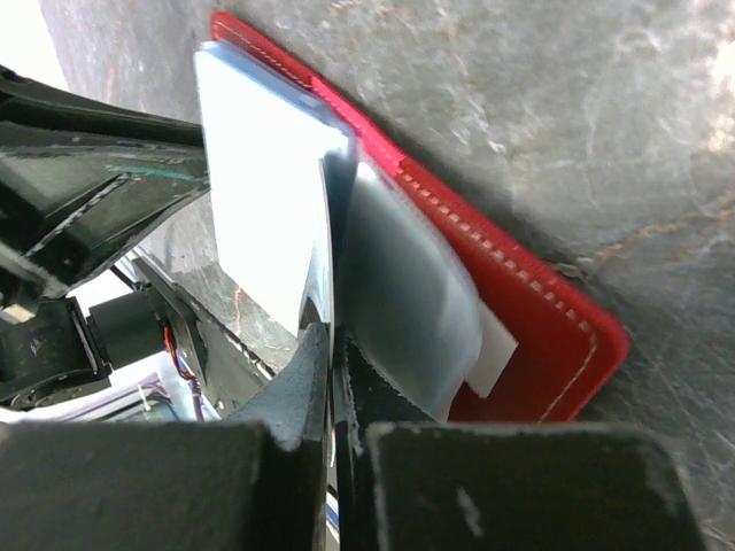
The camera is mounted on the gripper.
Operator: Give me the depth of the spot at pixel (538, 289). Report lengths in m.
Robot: 0.094
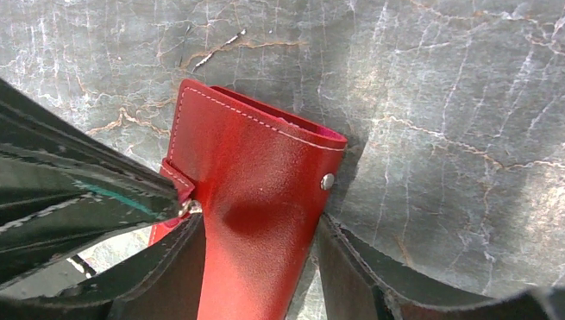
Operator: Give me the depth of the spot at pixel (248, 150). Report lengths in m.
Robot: 0.142
